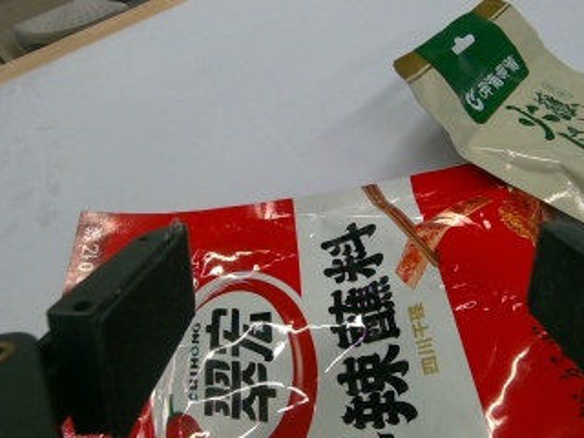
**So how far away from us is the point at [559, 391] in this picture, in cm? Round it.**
12 cm

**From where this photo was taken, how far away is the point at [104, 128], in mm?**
277 mm

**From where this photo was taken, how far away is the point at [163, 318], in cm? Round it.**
8 cm

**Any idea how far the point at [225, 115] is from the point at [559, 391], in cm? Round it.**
23 cm

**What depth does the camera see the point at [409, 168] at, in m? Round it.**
0.21 m

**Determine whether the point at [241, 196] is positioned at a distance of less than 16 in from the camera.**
yes

